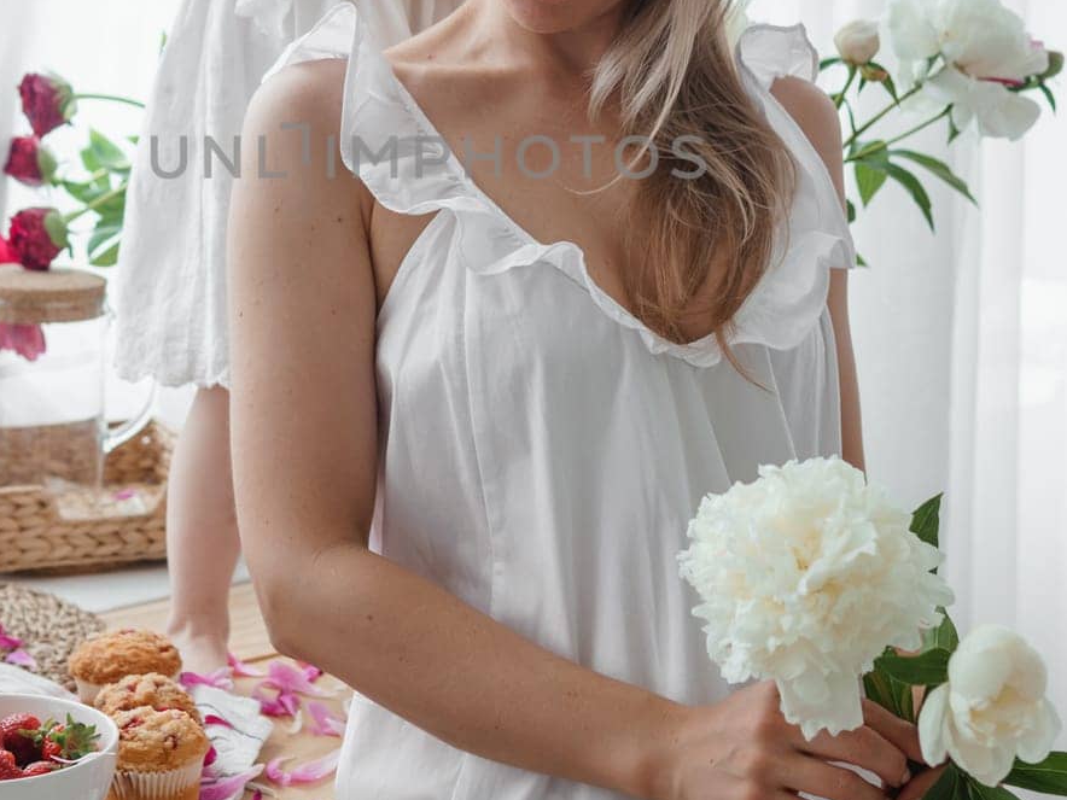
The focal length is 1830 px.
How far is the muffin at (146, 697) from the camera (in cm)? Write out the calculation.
Edge pixels: (92, 704), (200, 713)
Actual size ≈ 7.4 cm
Size in the image = sqrt((200 - 92)^2 + (713 - 704)^2) = 108 px
Distance = focal length * actual size / size in the image = 1830 * 7.4 / 108 = 125.4 cm
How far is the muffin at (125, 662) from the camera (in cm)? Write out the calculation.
Edge pixels: (69, 677), (174, 646)
Actual size ≈ 8.0 cm
Size in the image = sqrt((174 - 69)^2 + (677 - 646)^2) = 109 px
Distance = focal length * actual size / size in the image = 1830 * 8.0 / 109 = 134.3 cm
